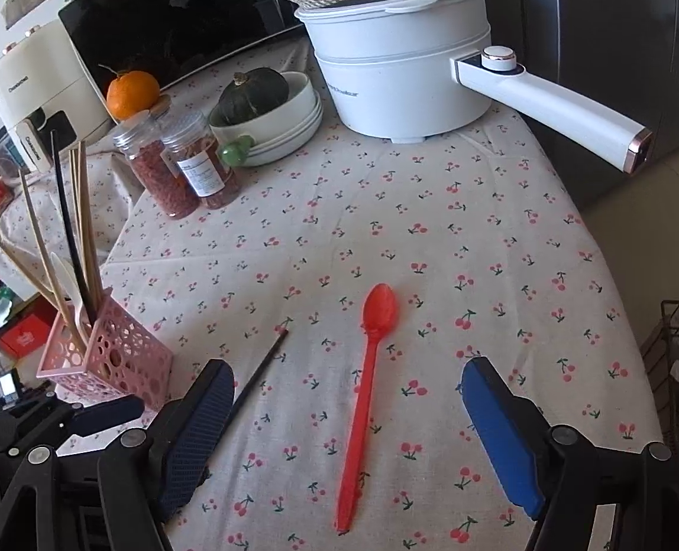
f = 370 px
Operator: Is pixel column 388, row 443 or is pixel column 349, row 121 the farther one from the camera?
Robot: pixel column 349, row 121
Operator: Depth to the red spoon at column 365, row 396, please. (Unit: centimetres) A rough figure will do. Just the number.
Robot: 25
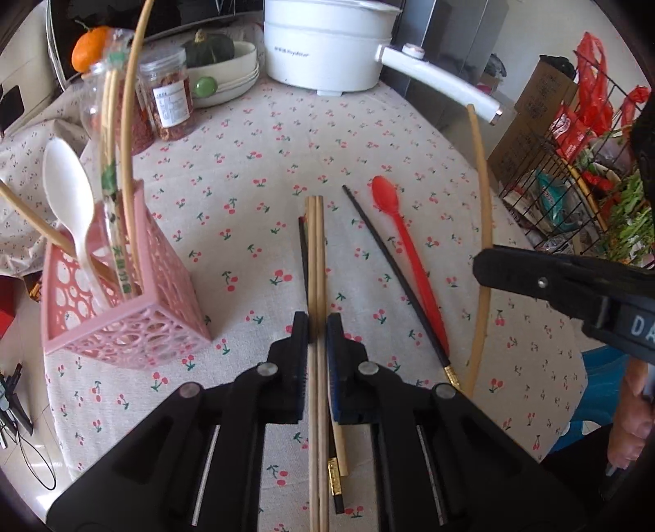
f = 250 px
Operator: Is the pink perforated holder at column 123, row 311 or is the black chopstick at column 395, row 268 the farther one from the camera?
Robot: black chopstick
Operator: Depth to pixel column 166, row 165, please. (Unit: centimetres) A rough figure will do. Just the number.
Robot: 25
